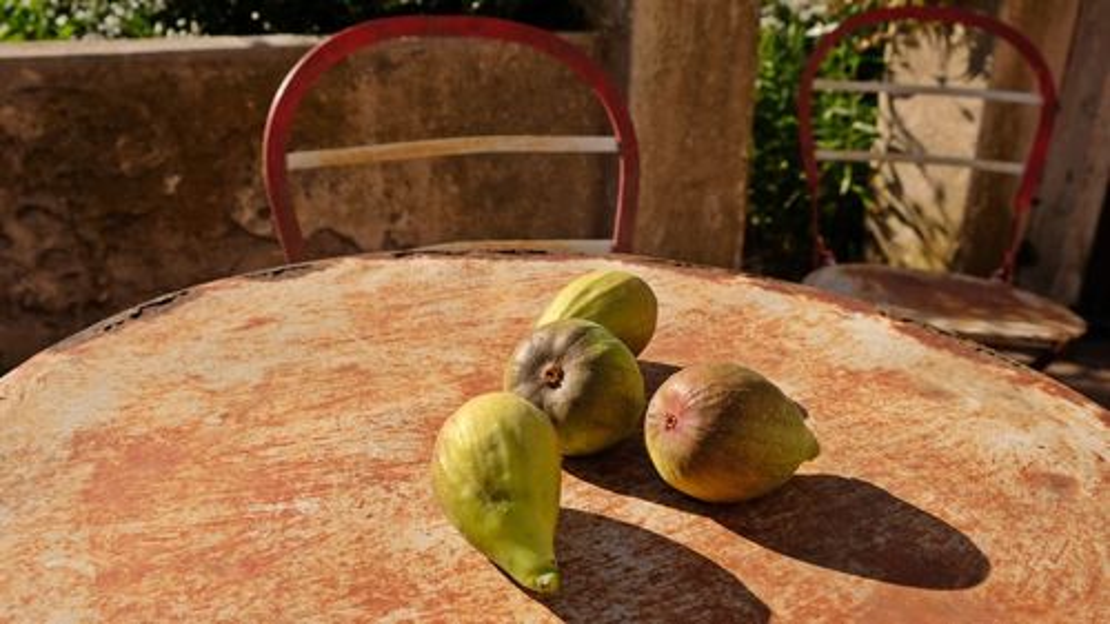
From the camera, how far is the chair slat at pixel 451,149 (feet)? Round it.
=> Around 6 ft.
